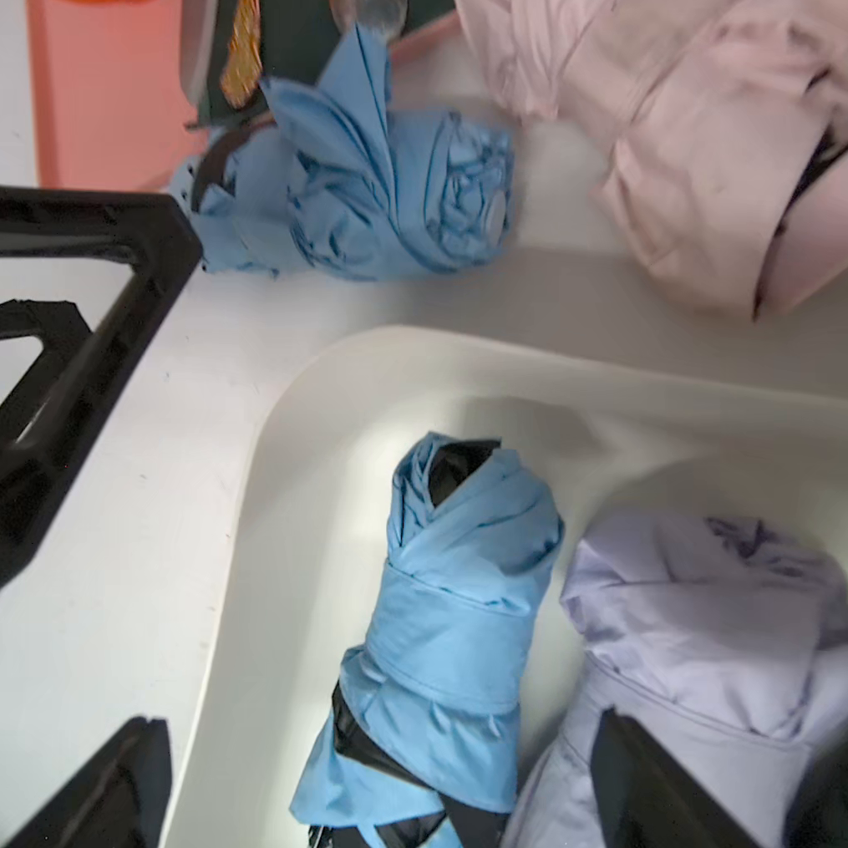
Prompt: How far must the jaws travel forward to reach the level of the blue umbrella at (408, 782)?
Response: Estimated 0.043 m.

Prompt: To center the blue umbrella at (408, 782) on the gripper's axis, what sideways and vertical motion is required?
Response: You'd move 0.009 m right and 0.076 m down.

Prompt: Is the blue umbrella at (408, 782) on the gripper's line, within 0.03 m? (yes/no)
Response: No.

